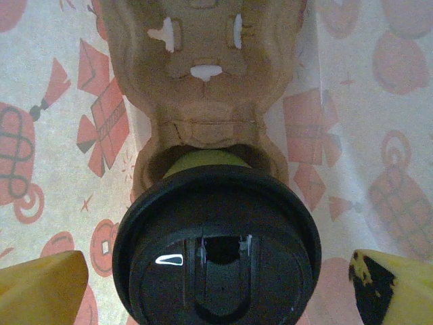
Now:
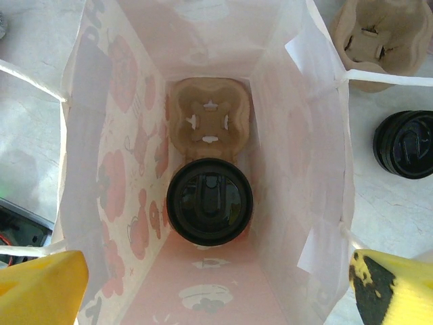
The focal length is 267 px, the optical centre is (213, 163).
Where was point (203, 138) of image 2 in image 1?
[192, 70]
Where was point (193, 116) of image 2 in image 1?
[167, 22]
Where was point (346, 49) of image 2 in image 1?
out of view
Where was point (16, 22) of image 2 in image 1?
out of view
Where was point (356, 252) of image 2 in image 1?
on the gripper
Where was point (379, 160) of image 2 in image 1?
out of view
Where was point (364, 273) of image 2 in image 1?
on the gripper
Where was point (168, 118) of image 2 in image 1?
[108, 35]
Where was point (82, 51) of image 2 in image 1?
out of view
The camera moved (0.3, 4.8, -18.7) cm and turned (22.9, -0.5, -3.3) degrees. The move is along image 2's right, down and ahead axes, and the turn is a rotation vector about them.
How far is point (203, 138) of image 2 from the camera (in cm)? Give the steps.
In image 1: (192, 70)
Lens distortion: small
With the camera's turn undone = (192, 70) rotated by (-22.9, 0.5, 3.3) degrees = (198, 179)
Disparity in y = 179 - 138 = 41 px
Pixels from centre = 179 - 163 = 16 px
Depth = (focal length · move down - pixels from centre · move ahead) / disparity = (267 · 4.8 - 16 · (-18.7)) / 41 = (1281.6 - (-299.2)) / 41 = 1580.8 / 41 = 38.6 cm
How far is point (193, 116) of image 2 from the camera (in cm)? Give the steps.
In image 1: (167, 22)
Lens distortion: small
With the camera's turn undone = (167, 22) rotated by (-22.9, 0.5, 3.3) degrees = (179, 138)
Disparity in y = 138 - 116 = 22 px
Pixels from centre = 138 - 163 = -25 px
Depth = (focal length · move down - pixels from centre · move ahead) / disparity = (267 · 4.8 - (-25) · (-18.7)) / 22 = (1281.6 - 467.5) / 22 = 814.1 / 22 = 37.0 cm
